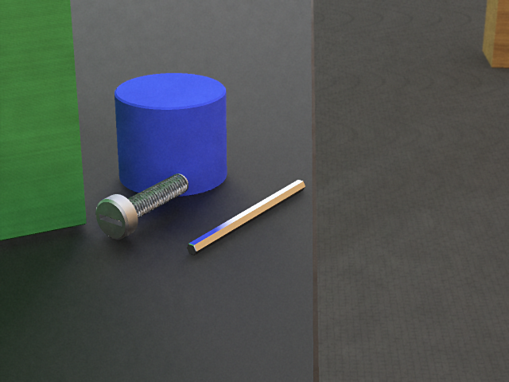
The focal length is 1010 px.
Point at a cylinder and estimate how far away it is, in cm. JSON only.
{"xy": [171, 131], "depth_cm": 47.1}
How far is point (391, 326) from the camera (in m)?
1.938
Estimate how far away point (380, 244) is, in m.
2.251
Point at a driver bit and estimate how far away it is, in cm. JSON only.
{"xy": [244, 217], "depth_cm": 45.6}
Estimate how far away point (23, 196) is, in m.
0.435
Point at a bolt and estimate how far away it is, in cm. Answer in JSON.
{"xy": [126, 212], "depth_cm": 43.6}
